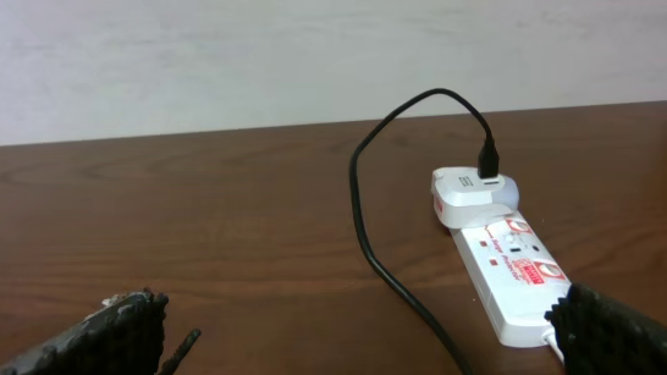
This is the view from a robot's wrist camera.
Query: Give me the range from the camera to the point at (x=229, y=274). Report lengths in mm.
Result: 354
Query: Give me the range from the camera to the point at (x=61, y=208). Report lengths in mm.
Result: 471
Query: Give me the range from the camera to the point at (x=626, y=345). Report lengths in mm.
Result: 68
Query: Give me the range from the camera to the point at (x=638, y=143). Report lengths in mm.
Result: 501
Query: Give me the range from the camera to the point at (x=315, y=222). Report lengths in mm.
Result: 407
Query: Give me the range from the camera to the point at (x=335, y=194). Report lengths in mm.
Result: 449
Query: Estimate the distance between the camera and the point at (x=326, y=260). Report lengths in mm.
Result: 359
